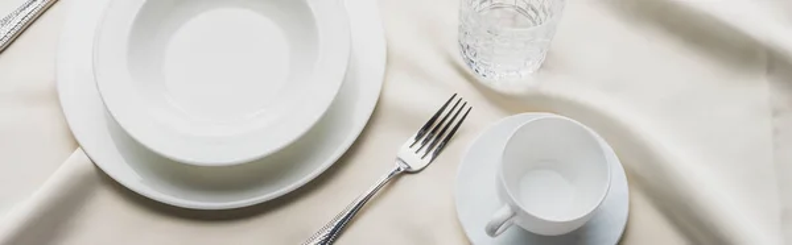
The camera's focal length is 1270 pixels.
### please estimate depth for the fork tine at [442, 132]
approx. 0.997 metres

### please estimate depth for the white teacup at [551, 177]
approx. 0.964 metres

### please estimate depth for the spot at [239, 109]
approx. 0.990 metres

